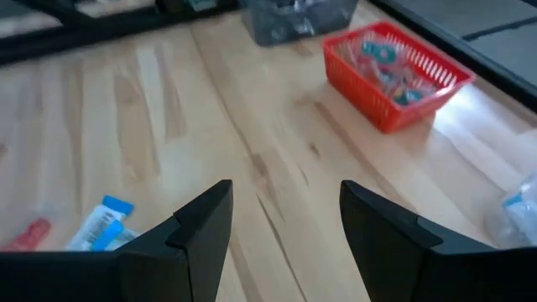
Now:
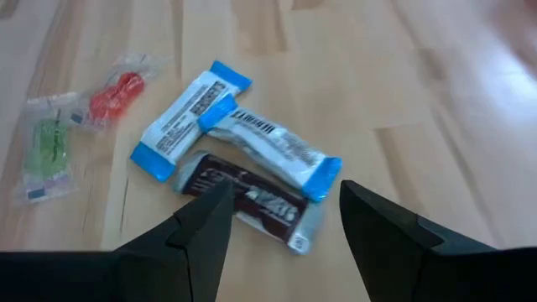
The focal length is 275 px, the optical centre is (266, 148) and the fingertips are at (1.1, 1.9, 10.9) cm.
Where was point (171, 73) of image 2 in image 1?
[72, 212]
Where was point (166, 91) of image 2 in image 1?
[69, 227]
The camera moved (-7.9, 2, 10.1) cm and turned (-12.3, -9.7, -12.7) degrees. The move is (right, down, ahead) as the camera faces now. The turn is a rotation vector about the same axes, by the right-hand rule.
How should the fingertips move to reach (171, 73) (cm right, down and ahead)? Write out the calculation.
In image 1: (72, 212)
Lens distortion: small
Corrected for the turn = (72, 212) rotated by (12.3, 9.7, 12.7) degrees = (134, 115)
Parallax in y = 115 − 73 = 42 px
Pixels from centre = 115 − 148 = -33 px
Depth = (focal length × move down − pixels from centre × move ahead) / parallax = (275 × 2 − (-33) × 10.1) / 42 = (550 − (-333.3)) / 42 = 883.3 / 42 = 21.0 cm
Right of the camera = (x − centre x) × depth / focal length = (171 − 266) × 21.0 / 275 = -7.3 cm
Down from the camera = (y − centre y) × depth / focal length = (73 − 148) × 21.0 / 275 = -5.7 cm
Offset = (right, down, depth) − fingertips = (-7.3, -5.7, 21.0) − (1.1, 1.9, 10.9) = (-8.4, -7.6, 10.1) cm
If I closed now, would that point be between the fingertips? no
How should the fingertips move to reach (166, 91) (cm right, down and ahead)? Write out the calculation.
In image 1: (69, 227)
Lens distortion: small
Corrected for the turn = (69, 227) rotated by (12.3, 9.7, 12.7) degrees = (131, 127)
Parallax in y = 127 − 91 = 36 px
Pixels from centre = 127 − 148 = -21 px
Depth = (focal length × move down − pixels from centre × move ahead) / parallax = (275 × 2 − (-21) × 10.1) / 36 = (550 − (-212.1)) / 36 = 762.1 / 36 = 21.2 cm
Right of the camera = (x − centre x) × depth / focal length = (166 − 266) × 21.2 / 275 = -7.7 cm
Down from the camera = (y − centre y) × depth / focal length = (91 − 148) × 21.2 / 275 = -4.4 cm
Offset = (right, down, depth) − fingertips = (-7.7, -4.4, 21.2) − (1.1, 1.9, 10.9) = (-8.8, -6.3, 10.3) cm
If I closed now, would that point be between the fingertips? no
